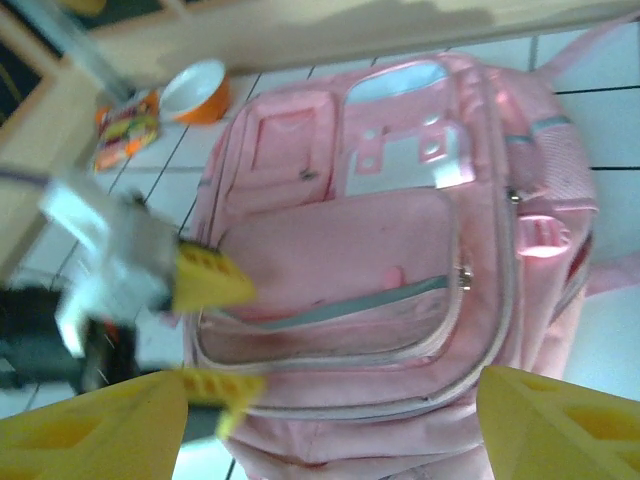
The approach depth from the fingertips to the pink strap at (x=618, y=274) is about 19.4 centimetres.
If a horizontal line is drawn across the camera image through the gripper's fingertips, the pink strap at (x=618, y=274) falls above it.
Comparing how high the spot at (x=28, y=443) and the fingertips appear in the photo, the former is lower.
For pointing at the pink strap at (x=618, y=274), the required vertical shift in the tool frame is down.
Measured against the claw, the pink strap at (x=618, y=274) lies right.
